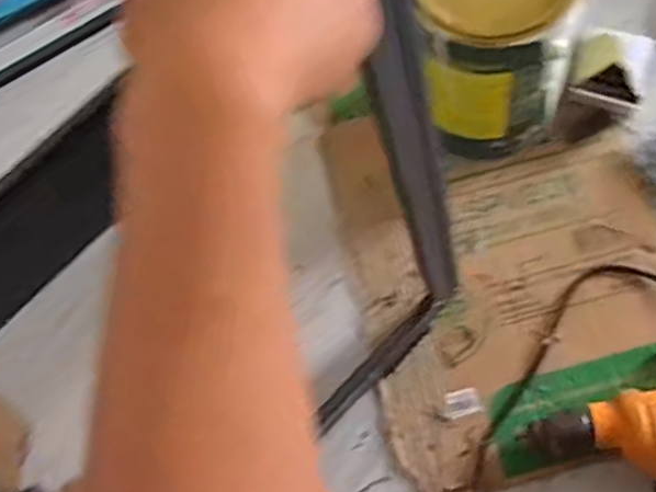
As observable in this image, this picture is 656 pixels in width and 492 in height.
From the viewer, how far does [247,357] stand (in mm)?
210

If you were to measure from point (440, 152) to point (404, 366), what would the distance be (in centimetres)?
24.5

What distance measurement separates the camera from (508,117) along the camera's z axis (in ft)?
2.270

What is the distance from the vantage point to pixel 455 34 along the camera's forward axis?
1.946ft

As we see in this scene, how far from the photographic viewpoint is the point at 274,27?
0.217m

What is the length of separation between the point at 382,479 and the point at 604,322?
0.280 metres

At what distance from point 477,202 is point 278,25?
56.5cm

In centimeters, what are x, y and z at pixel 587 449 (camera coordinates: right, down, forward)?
(24.5, 19.3, 61.8)

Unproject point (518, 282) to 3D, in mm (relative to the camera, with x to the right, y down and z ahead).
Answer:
(204, 39, 715)

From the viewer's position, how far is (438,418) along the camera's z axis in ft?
2.232

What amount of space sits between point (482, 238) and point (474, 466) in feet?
0.783

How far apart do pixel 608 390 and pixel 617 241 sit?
160mm

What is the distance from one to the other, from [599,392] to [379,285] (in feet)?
0.831

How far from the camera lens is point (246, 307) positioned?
209mm

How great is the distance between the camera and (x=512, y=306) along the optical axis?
713 millimetres

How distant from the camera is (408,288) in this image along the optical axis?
0.729 metres

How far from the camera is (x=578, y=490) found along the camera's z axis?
64.8cm

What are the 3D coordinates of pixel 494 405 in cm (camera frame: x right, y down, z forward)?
(16.7, 16.1, 66.8)
